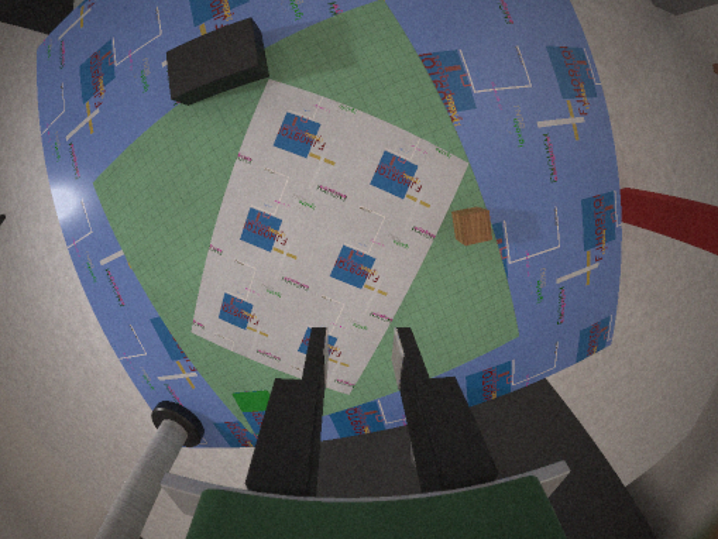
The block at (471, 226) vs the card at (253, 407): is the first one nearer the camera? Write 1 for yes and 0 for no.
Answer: 1
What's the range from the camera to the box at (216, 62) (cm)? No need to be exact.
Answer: 20 cm.
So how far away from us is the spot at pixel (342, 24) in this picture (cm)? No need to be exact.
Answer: 22 cm.
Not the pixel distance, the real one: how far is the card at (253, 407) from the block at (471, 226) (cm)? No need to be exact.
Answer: 35 cm.
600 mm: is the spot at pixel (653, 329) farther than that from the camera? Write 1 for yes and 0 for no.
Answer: 1
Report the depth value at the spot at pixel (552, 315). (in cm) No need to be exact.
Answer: 32 cm.
